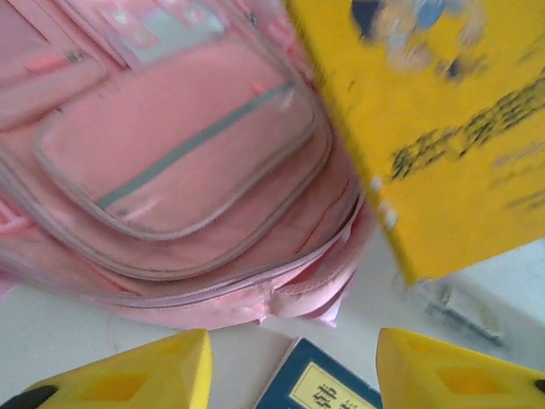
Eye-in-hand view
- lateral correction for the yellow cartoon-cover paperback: 0.079 m right
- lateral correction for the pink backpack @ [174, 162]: 0.088 m left
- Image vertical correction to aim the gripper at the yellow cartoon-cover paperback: up
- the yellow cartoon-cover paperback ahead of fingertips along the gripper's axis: 0.121 m
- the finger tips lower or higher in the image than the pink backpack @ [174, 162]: lower
